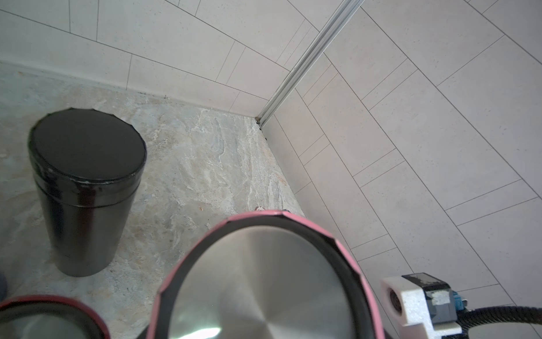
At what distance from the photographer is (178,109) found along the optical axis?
1.694 ft

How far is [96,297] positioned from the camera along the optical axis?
0.780 ft

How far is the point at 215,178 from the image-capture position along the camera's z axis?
472 mm

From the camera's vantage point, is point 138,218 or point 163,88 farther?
point 163,88

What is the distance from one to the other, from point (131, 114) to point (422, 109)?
2.194ft

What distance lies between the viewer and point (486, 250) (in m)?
0.42

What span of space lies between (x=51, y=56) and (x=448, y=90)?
2.655 ft

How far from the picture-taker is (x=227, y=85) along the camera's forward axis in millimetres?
601

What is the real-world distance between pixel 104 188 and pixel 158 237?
0.766 feet

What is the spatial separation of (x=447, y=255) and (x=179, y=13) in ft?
2.53

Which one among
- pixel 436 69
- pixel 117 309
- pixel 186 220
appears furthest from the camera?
pixel 436 69

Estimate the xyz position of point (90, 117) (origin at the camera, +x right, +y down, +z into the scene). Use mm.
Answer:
(-132, -36, 138)

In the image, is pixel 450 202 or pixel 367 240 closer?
pixel 450 202

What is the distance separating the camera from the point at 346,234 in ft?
1.99

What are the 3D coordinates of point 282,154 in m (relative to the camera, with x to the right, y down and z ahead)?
(0.041, -0.051, 0.743)

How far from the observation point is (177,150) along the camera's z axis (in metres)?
0.45

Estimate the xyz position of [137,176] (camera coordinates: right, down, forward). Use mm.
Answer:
(-103, 5, 146)

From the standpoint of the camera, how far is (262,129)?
801mm

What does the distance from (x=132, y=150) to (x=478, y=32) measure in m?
0.64

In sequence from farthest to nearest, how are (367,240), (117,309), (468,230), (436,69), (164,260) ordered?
(367,240), (436,69), (468,230), (164,260), (117,309)

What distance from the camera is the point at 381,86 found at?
1.750 feet

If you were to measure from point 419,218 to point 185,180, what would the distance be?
565mm

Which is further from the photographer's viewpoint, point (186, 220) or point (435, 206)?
point (435, 206)
